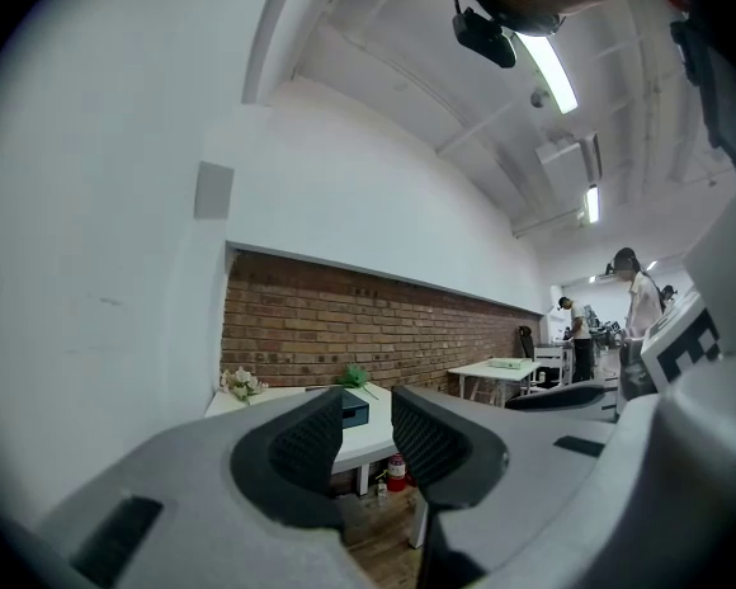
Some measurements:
i need the depth for the spot at [381, 253]
Use m. Approximately 1.16 m.
how far is the spot at [528, 218] from the spot at [425, 198] in real life
Use m. Approximately 3.11 m.
Does the spot at [468, 244] lie farther from the camera than the spot at [425, 198]? Yes.
What distance is the spot at [333, 192] from the camera at (m)? Approximately 1.04 m.
